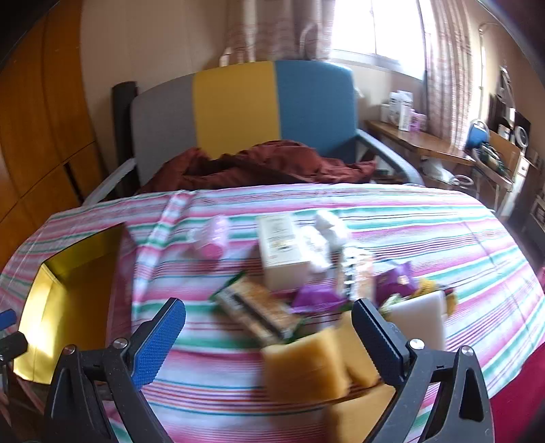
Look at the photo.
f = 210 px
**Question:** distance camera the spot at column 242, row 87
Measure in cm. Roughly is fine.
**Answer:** 74 cm

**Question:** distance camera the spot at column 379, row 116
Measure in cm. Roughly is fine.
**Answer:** 103 cm

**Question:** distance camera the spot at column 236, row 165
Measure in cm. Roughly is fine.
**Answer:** 55 cm

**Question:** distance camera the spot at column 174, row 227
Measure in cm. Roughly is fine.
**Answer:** 38 cm

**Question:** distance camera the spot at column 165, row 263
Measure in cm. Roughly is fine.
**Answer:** 30 cm

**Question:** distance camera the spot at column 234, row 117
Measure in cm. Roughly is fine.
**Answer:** 81 cm

